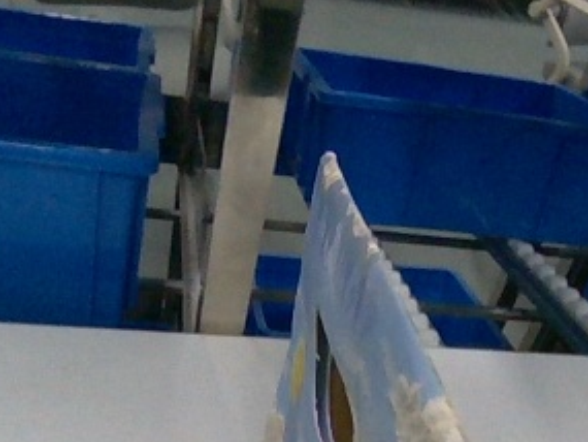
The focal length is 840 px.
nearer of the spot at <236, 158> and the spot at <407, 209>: The spot at <236, 158>.
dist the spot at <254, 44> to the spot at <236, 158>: 3.2 inches.
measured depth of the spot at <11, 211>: 26.6 inches.
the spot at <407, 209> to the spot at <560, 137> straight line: 8.3 inches.
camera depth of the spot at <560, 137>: 42.8 inches.
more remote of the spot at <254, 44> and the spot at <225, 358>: The spot at <225, 358>.
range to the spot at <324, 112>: 41.1 inches.
